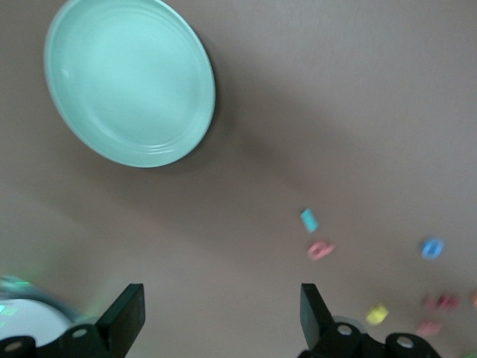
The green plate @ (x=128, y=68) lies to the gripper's left.
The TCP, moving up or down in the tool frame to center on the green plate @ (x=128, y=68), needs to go 0.182m up.
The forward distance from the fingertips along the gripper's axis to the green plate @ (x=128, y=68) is 0.199m.
